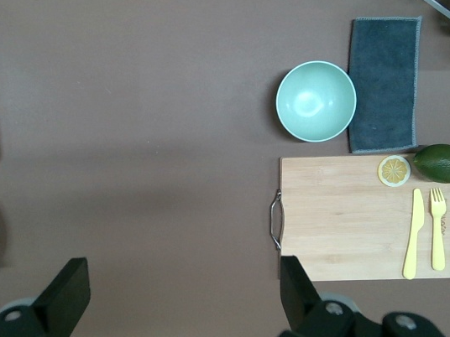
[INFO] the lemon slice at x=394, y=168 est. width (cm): 5.8
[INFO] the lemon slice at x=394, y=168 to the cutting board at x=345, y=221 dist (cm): 13.1
